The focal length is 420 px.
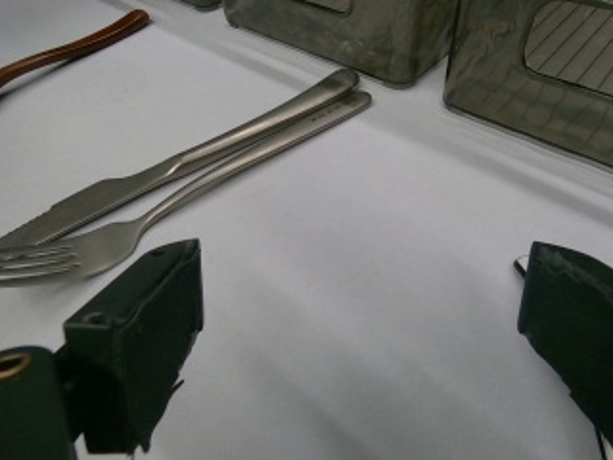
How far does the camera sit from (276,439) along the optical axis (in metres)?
0.118

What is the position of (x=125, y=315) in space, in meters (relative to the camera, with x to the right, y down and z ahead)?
(-0.027, 0.013, 0.063)

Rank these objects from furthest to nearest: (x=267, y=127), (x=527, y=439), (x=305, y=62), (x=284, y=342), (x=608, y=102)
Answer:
(x=305, y=62)
(x=267, y=127)
(x=608, y=102)
(x=284, y=342)
(x=527, y=439)

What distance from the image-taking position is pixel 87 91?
0.251 m

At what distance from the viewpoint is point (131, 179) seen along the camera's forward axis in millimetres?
191

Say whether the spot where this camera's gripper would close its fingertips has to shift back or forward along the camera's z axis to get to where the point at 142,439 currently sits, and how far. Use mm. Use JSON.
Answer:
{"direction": "back", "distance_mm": 45}

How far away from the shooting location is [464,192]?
0.170 meters

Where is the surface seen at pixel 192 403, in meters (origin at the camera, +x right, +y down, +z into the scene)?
(-0.035, 0.053, 0.128)

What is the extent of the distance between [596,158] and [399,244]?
97mm

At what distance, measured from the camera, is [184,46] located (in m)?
0.273

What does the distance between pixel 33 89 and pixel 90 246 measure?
15.4 cm

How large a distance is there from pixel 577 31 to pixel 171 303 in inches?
11.07

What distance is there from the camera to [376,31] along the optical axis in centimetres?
20.8

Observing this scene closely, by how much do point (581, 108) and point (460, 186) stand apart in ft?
0.190

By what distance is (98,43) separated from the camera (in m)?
0.280

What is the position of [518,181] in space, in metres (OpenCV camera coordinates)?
(0.089, -0.020, 0.171)

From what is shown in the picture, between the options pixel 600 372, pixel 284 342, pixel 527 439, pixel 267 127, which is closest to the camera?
pixel 600 372

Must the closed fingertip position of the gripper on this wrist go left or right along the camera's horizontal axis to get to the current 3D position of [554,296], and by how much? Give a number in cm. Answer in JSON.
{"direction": "right", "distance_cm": 3.7}

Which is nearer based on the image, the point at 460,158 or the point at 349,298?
the point at 349,298

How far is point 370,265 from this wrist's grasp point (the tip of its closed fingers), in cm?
4.2

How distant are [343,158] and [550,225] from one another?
0.089 meters

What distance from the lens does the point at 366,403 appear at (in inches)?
4.78

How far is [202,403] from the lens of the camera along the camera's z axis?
12.7 cm

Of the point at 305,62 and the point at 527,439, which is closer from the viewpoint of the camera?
the point at 527,439

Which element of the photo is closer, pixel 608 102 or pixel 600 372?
pixel 600 372

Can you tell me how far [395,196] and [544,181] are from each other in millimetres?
63

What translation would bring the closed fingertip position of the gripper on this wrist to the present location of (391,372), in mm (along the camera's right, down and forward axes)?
(14, 37, 14)
